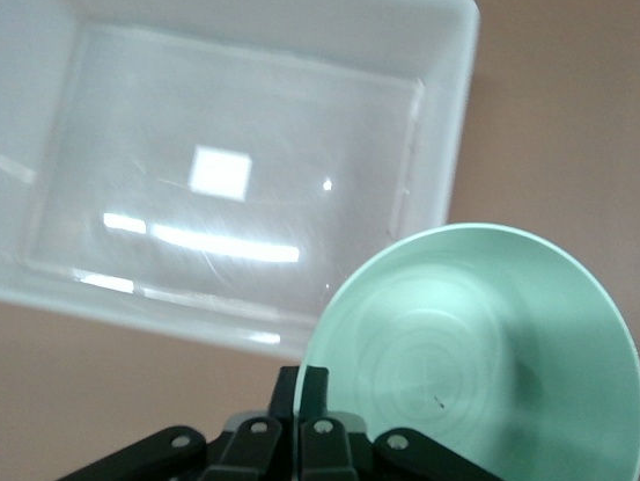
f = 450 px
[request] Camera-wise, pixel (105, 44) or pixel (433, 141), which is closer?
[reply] pixel (433, 141)
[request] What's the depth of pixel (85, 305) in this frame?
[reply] 28.7 centimetres
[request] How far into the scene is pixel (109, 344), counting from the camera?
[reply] 35.7 centimetres
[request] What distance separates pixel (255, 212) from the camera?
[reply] 36.6 centimetres
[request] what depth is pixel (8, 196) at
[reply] 34.8 centimetres
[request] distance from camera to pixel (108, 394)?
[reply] 35.3 centimetres
